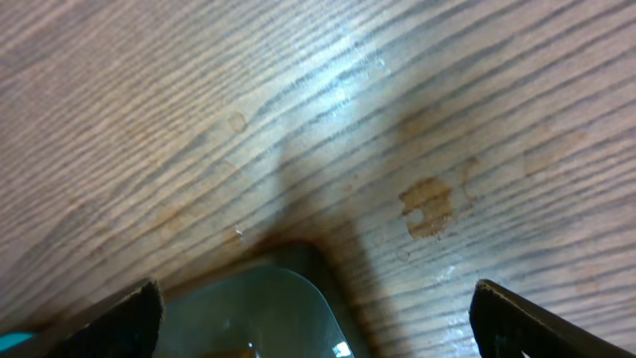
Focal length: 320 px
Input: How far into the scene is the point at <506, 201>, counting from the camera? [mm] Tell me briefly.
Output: About 152 mm.
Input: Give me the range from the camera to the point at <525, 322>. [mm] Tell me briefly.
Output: About 71 mm from the camera.
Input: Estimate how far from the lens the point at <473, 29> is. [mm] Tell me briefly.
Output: 139 mm, roughly.
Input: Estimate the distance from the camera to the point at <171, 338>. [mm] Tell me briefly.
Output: Somewhere near 204 mm.
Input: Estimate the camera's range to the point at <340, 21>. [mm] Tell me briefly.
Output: Depth: 148 mm.
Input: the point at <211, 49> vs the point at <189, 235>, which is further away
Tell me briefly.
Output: The point at <189, 235> is further.
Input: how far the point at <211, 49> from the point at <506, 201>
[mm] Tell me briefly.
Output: Straight line: 163 mm.
